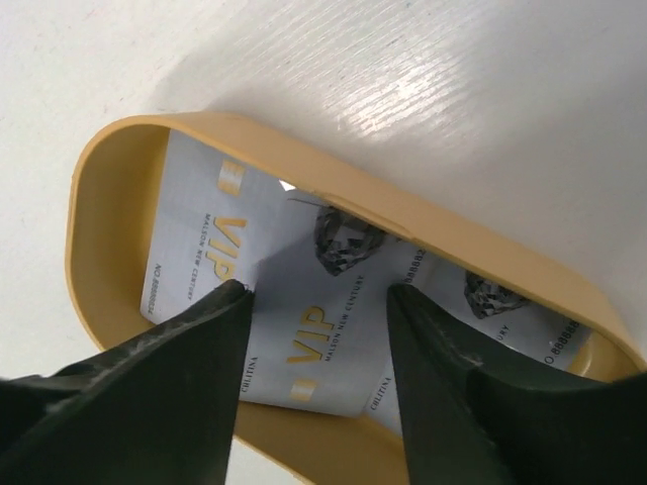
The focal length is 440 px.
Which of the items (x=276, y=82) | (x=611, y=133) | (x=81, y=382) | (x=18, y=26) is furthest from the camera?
(x=18, y=26)

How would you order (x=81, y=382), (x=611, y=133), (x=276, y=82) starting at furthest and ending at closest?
(x=276, y=82), (x=611, y=133), (x=81, y=382)

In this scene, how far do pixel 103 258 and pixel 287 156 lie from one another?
8.8 centimetres

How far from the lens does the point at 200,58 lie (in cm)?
15.9

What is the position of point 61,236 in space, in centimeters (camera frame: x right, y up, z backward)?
(-12.9, 0.3, -21.4)

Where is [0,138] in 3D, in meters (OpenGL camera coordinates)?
(-0.153, 0.049, -0.205)

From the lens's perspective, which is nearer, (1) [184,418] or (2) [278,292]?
(1) [184,418]

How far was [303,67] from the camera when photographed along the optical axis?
147 mm

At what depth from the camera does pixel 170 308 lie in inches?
6.77

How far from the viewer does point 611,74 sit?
0.120 metres

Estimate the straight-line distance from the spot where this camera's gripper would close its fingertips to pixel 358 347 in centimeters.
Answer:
2.3

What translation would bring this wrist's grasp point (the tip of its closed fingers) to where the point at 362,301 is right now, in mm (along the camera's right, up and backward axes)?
(14, -2, 7)

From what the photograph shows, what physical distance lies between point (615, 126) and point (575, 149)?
0.011m

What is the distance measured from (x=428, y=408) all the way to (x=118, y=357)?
63 mm

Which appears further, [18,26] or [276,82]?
[18,26]

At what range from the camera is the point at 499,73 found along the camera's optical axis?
129 millimetres

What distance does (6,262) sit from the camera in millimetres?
235

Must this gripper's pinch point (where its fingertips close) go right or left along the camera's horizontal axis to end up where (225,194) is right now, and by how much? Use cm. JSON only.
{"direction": "left", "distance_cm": 3.1}

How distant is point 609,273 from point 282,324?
10.6 centimetres

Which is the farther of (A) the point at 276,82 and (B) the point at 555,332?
(A) the point at 276,82

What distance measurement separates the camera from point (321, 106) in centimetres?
15.0

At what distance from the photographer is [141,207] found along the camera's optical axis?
0.173 metres

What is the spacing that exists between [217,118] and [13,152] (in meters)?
0.130

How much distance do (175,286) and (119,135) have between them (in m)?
0.060

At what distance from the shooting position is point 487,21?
126 mm

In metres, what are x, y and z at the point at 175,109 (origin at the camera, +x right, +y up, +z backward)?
(-0.058, 0.052, -0.169)

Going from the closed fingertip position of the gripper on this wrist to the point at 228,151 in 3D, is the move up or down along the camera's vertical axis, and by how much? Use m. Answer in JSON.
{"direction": "up", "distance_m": 0.042}
